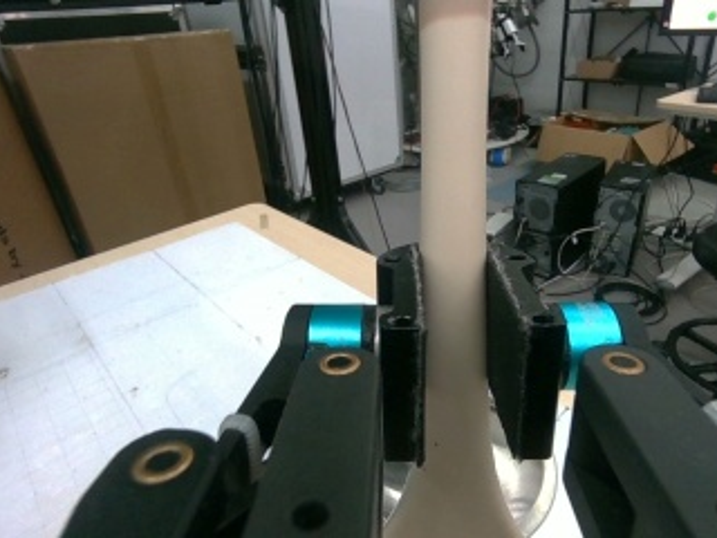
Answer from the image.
Identify whichever of point (357, 218) and point (290, 39) lies farther from the camera.
[A] point (357, 218)
[B] point (290, 39)
[A]
Find the distance between point (68, 209) and the camera.
[A] 1.09 m
[B] 1.79 m
[B]
Please tell me the depth of point (599, 86) as seen from the camera.
[A] 1.68 m
[B] 0.93 m
[C] 3.05 m
[C]
Now find how far point (36, 471) is from point (561, 323).
[A] 2.03 m
[B] 0.74 m
[C] 0.45 m
[D] 1.23 m
[C]
